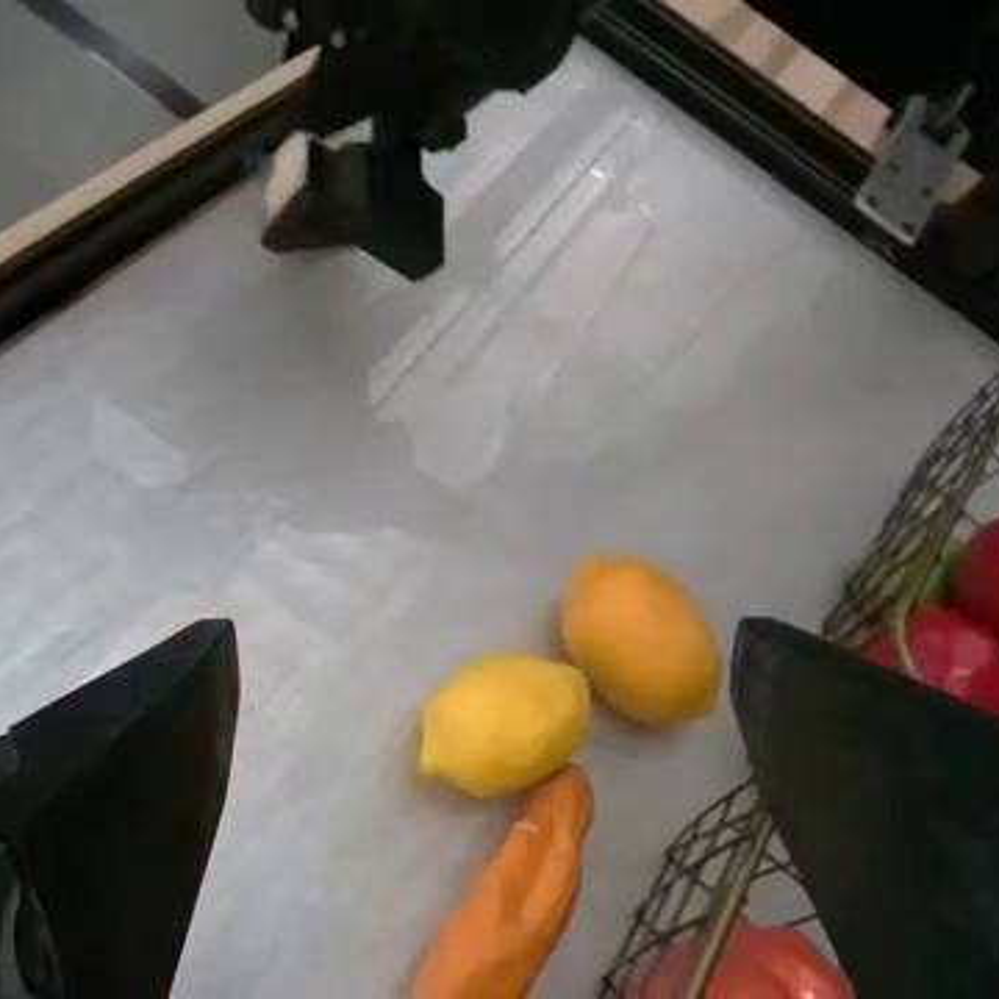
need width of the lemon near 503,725 About 6.5cm across.
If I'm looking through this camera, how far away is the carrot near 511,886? Maybe 31.8cm.
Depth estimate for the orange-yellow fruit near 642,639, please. Depth: 36.9cm.
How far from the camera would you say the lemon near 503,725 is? The depth is 33.5cm.
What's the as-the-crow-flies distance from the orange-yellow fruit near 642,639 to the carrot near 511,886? About 11.2cm apart.
